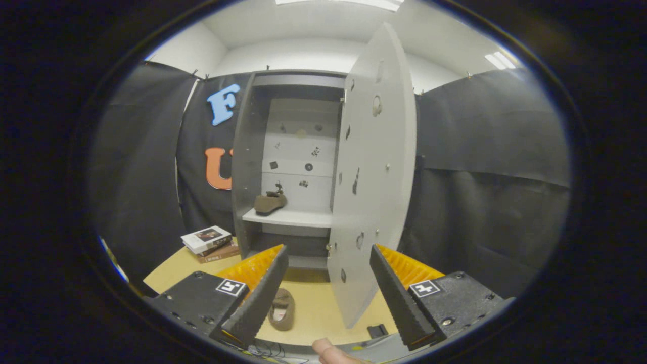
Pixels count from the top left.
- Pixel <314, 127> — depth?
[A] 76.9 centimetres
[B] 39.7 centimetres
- A
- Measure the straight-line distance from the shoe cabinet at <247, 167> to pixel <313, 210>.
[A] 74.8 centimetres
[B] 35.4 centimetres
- B
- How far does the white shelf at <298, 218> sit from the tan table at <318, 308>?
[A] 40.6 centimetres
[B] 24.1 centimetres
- A
